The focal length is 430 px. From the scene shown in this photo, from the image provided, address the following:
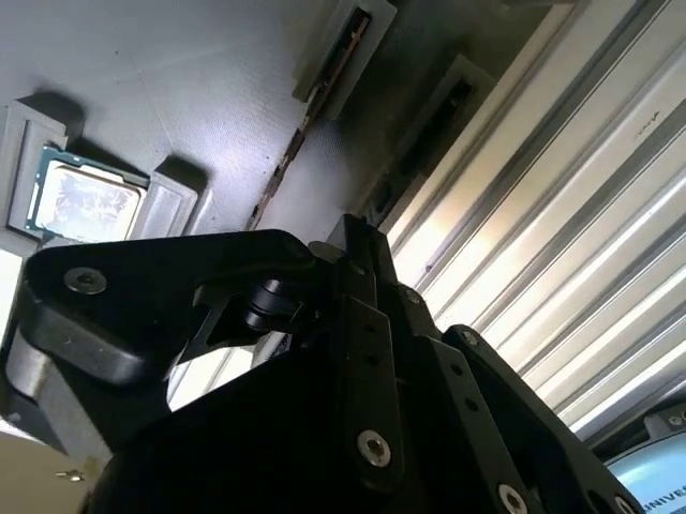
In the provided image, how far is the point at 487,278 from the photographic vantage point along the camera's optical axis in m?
0.20

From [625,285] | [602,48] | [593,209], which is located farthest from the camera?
[625,285]

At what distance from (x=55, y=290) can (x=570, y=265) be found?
7.63 inches

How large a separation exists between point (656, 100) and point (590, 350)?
0.408ft

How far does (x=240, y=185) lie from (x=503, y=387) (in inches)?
4.52

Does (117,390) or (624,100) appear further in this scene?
(624,100)

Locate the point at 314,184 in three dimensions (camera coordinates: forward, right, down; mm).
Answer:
(161, -10, -27)

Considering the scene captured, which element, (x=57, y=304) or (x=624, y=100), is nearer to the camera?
(x=57, y=304)

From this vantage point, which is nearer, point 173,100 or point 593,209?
point 173,100

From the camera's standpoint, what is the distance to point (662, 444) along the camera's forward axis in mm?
217

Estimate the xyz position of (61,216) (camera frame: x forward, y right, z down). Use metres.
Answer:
(0.157, -0.105, -0.015)

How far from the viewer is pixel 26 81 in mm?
142

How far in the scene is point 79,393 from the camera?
6.3cm

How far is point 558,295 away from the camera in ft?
0.65

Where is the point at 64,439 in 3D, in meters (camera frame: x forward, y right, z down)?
(0.065, -0.043, 0.028)

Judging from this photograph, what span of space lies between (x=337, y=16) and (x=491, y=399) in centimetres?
11.1

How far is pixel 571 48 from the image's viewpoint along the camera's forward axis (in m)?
0.14

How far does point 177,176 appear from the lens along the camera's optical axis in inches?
6.03

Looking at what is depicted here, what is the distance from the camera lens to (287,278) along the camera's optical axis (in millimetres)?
103

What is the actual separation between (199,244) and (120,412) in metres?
0.04

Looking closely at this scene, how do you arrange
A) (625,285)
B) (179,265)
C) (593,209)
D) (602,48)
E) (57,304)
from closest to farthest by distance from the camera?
(57,304) < (179,265) < (602,48) < (593,209) < (625,285)

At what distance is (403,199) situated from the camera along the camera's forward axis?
17.1cm

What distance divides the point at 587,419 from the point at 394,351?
207 millimetres
